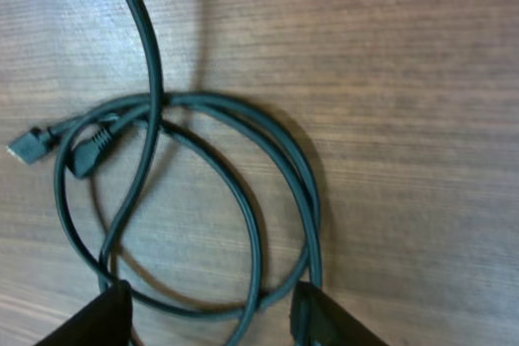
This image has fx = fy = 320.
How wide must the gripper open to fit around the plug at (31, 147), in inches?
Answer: ~0.6 inches
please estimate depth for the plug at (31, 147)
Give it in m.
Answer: ~0.176 meters
